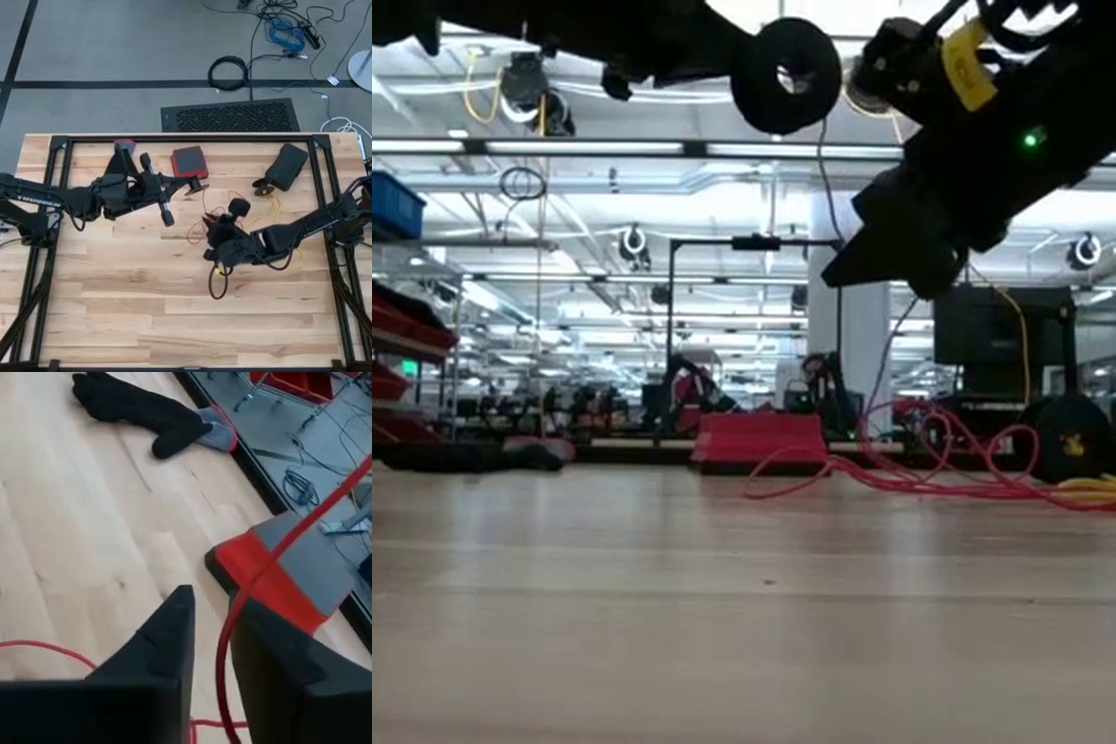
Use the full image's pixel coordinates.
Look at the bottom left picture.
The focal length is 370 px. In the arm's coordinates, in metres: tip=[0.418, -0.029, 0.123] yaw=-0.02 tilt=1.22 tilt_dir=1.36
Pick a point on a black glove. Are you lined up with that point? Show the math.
Black glove: pixel (142, 407)
Where the gripper would land if it went straight down: (77, 740)
Error right in the picture: about -0.005 m (measured in the arm's xy plane; from this camera angle, the point appears right of the landing spot)
Error up in the picture: about 0.341 m
Picture right, in the arm's axes = (cos(yaw), sin(yaw)) = (cos(-0.02), sin(-0.02)) = (1.000, -0.020)
Picture up, in the arm's axes = (-sin(yaw), cos(yaw)) = (0.020, 1.000)
Move = error right * picture right + error up * picture up = -0.005 * (1.000, -0.020) + 0.341 * (0.020, 1.000) = (0.002, 0.341) m
Goal = tip + move = (0.418, -0.029) + (0.002, 0.341) = (0.420, 0.312) m
Length of the move = sqrt(0.002^2 + 0.341^2) = 0.341 m
Lined up (within 0.02 m)? 0.341 >= 0.02, so no
